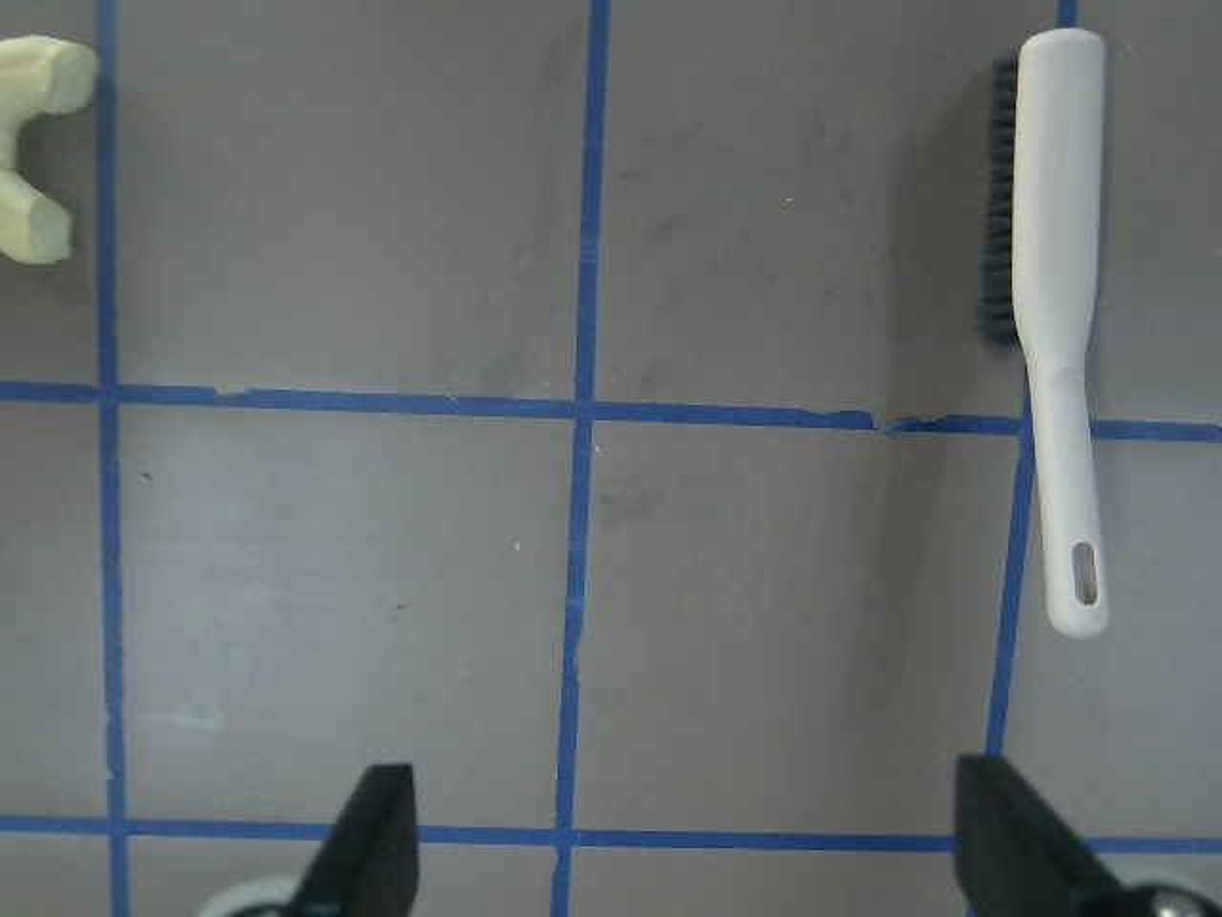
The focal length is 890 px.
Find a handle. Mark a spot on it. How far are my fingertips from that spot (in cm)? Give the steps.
Where the fingertips would meet: pixel (681, 781), depth ~ 16.0 cm
Handle: pixel (1075, 581), depth ~ 41.4 cm
Ahead = object depth - fingertip depth = 41.4 - 16.0 = 25.4 cm
Right of the fingertips ~ 20.4 cm
Down from the fingertips ~ -0.2 cm
Distance = sqrt(ahead**2 + right**2 + down**2) = sqrt(25.4**2 + 20.4**2 + (-0.2)**2) = 32.6 cm
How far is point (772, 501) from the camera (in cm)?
47.1
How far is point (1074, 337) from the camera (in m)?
0.41
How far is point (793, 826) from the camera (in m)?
0.50
